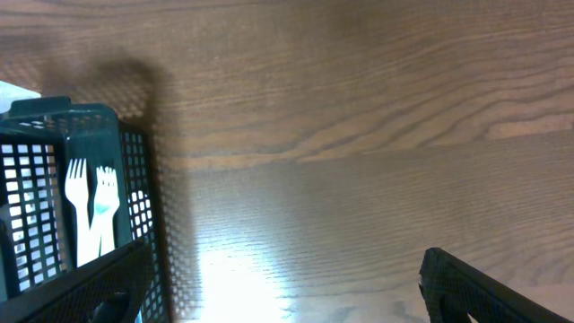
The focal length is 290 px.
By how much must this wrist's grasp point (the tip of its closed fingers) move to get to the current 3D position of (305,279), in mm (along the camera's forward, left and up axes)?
(257, -26, -109)

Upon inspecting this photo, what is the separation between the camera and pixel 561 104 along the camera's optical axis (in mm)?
338

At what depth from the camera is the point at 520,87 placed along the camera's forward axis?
0.339 meters

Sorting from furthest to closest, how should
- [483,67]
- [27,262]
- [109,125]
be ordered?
[483,67] → [27,262] → [109,125]

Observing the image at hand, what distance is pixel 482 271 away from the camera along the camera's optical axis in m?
0.347

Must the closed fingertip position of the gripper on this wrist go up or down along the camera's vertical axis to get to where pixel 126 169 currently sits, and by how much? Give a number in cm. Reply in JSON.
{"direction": "up", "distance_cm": 2.6}

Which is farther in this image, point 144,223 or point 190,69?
point 190,69

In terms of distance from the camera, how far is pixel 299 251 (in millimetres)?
350

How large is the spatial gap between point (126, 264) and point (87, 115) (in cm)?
24.9

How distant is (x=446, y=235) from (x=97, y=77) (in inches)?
18.13

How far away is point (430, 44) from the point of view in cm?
33.9

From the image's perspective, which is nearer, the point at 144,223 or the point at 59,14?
the point at 144,223

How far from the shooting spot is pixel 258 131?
0.347 m

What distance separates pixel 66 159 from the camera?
344 millimetres

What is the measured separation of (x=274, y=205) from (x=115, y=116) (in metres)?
0.192

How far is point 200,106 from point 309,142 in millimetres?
137

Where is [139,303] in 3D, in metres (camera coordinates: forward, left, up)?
(0.090, 0.045, -0.045)

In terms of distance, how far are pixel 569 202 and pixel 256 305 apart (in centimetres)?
39.2

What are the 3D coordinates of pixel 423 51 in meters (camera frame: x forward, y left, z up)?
(0.340, -0.164, 0.128)

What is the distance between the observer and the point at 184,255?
353mm

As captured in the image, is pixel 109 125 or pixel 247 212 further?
pixel 247 212

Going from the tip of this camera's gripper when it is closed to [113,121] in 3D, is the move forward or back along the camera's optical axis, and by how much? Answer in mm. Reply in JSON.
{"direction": "forward", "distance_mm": 172}

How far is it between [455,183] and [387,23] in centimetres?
20.5

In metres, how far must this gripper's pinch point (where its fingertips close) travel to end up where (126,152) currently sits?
0.252

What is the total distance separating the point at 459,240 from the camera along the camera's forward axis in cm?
34.6

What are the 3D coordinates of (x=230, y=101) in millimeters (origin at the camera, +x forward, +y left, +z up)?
(346, 65, 69)

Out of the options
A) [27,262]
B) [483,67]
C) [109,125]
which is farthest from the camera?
[483,67]
